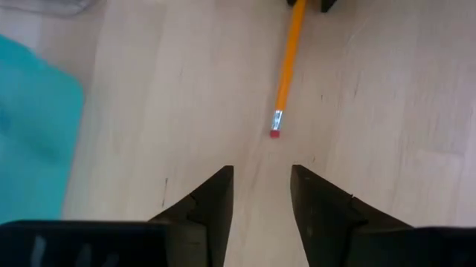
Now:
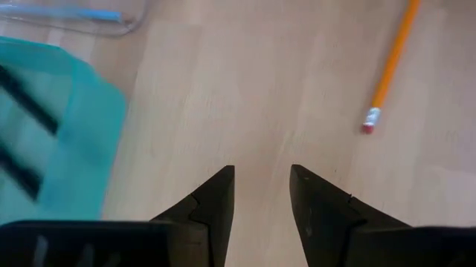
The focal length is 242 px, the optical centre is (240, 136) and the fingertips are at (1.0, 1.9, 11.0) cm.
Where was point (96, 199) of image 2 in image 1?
[54, 198]
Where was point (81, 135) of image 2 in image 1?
[31, 129]
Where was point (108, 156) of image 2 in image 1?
[66, 152]
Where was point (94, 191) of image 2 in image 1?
[50, 190]
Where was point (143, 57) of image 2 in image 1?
[100, 40]
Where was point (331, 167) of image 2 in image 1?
[309, 157]
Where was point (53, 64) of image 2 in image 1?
out of view
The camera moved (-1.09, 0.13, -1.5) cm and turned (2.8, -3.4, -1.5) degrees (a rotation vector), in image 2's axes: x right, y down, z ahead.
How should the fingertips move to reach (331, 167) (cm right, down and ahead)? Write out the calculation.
Same point in image 1: (309, 157)
Lens distortion: small
With the camera's turn undone = (309, 157) rotated by (-2.8, 3.4, 1.5) degrees = (325, 172)
Parallax in x = 325 - 331 = -6 px, too small to triangulate
Estimated depth ≈ 18.3 cm
Right of the camera = (x - centre x) * depth / focal length = (331 - 240) * 18.3 / 242 = 6.9 cm
Down from the camera = (y - centre y) * depth / focal length = (167 - 136) * 18.3 / 242 = 2.3 cm
Offset = (right, down, depth) - fingertips = (6.9, 2.3, 18.3) - (1.0, 1.9, 11.0) = (5.9, 0.4, 7.3) cm
Is that point where the fingertips would close? no
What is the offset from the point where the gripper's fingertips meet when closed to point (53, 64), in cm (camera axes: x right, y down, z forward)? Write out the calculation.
Same point in image 1: out of view, so can't triangulate
Estimated depth ≈ 19.7 cm
Right of the camera ≈ -15.5 cm
Down from the camera ≈ -5.9 cm
Offset = (right, down, depth) - fingertips = (-15.5, -5.9, 19.7) - (1.0, 1.9, 11.0) = (-16.5, -7.8, 8.7) cm
Is that point where the fingertips would close? no
